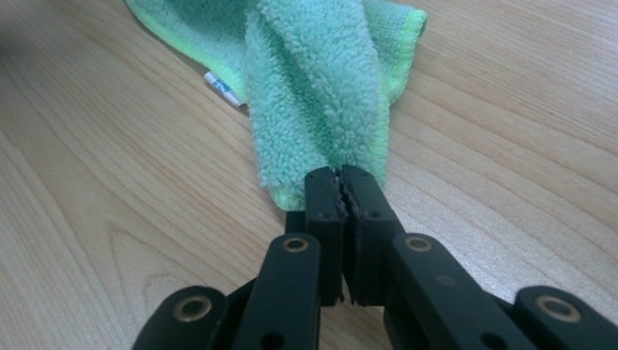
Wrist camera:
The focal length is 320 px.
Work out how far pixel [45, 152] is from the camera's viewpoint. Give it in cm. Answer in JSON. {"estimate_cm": 15.0}
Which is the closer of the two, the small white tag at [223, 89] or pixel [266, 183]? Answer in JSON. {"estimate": "pixel [266, 183]"}
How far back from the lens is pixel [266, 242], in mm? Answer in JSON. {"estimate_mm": 114}
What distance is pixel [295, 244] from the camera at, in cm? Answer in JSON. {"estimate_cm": 7.0}
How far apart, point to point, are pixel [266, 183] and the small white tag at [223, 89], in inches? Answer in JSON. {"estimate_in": 2.5}
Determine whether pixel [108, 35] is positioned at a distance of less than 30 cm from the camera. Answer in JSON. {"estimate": true}
